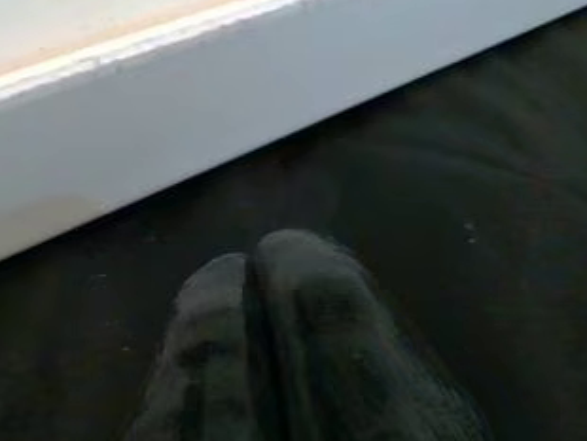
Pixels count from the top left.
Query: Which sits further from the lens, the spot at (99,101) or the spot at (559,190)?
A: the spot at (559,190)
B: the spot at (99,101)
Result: A
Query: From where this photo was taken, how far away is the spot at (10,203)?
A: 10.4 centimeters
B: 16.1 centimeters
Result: A
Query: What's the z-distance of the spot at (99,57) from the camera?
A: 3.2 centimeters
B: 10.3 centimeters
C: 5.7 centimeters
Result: B
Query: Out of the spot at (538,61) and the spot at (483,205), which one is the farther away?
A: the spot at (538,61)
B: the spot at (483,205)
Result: A
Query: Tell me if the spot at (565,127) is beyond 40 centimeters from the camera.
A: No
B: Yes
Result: A
